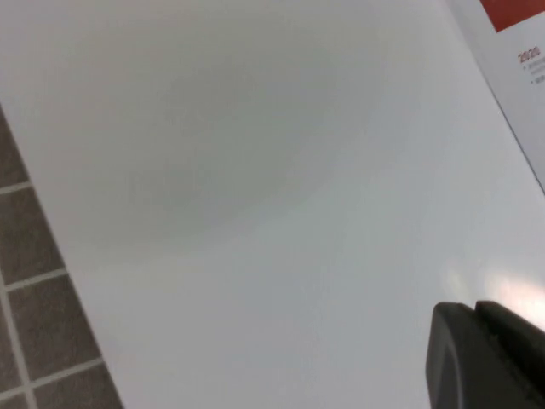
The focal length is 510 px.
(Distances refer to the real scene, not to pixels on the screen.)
> Based on this photo, what's the distance between pixel column 108, row 82 and pixel column 199, row 220?
7.6 cm
> How far back from the lens is pixel column 273, row 120?
25.0 cm
> What's the distance between pixel column 273, row 120 and pixel column 186, row 343?
11.2 cm
> Of pixel column 326, row 39 and pixel column 186, row 343, which is a longer way from the camera?
pixel column 326, row 39
> which is deeper pixel column 55, row 377 or pixel column 108, row 82
pixel column 108, row 82
